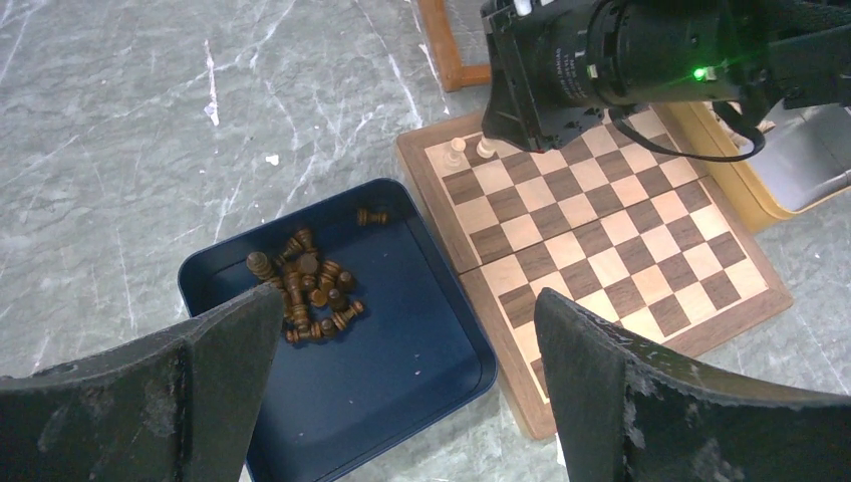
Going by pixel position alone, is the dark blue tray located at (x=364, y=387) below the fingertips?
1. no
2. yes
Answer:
2
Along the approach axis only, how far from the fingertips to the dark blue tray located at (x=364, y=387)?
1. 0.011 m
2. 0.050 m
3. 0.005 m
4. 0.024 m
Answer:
2
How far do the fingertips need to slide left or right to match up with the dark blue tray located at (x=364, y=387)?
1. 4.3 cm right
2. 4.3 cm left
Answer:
2
